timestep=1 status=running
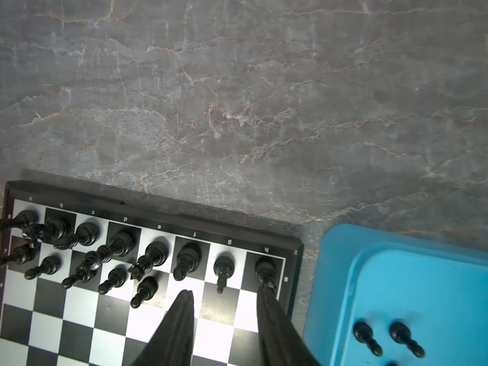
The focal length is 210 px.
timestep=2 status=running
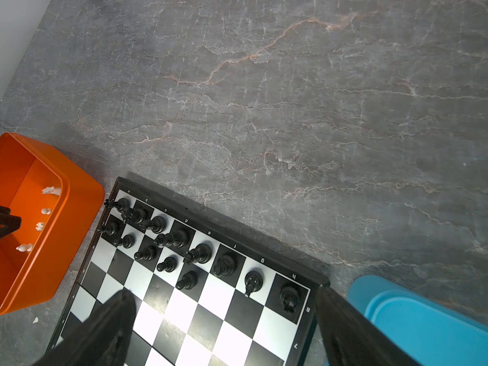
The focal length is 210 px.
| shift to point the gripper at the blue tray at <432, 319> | Right by 17.5 centimetres; down by 8.5 centimetres. |
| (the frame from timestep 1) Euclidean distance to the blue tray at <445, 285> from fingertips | 20.7 centimetres. |
